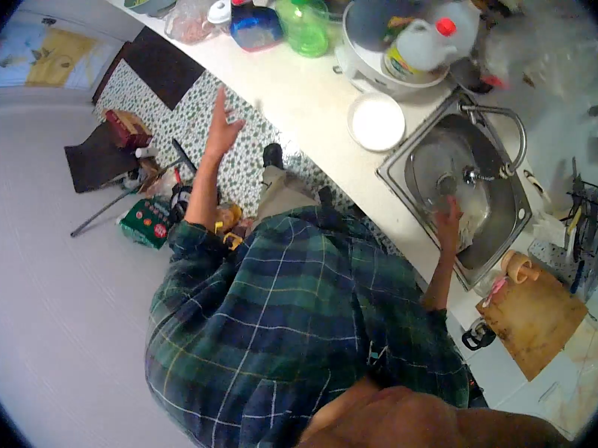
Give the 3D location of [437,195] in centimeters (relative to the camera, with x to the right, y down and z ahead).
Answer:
(51.5, -10.2, 74.0)

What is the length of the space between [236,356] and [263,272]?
0.113 m

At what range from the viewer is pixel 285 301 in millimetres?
224

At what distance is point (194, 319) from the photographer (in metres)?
0.196

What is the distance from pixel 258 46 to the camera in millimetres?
481

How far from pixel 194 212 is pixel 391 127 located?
457 mm

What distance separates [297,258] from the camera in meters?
0.289

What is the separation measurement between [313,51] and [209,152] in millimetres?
376

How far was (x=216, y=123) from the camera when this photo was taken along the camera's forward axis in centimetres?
38.8

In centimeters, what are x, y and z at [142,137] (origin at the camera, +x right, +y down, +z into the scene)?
(-102.2, -55.5, 116.7)

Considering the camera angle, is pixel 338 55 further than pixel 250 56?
No

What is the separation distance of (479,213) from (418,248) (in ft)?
1.321

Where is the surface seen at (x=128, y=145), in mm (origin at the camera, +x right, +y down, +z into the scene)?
(-1033, -467, 1051)

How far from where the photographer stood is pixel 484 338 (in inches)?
23.09

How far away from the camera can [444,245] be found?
46.8cm

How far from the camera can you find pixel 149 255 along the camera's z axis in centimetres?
87.2

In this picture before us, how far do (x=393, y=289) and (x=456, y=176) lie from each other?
66.6cm

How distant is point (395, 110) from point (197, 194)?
0.463 metres

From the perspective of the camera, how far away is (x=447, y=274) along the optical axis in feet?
1.476
